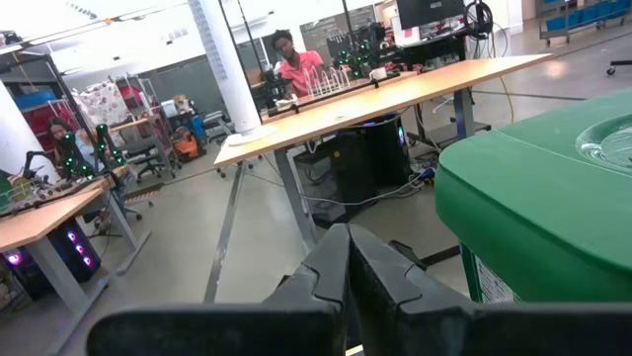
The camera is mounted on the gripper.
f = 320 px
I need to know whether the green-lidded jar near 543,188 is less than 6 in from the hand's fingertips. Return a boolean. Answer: True
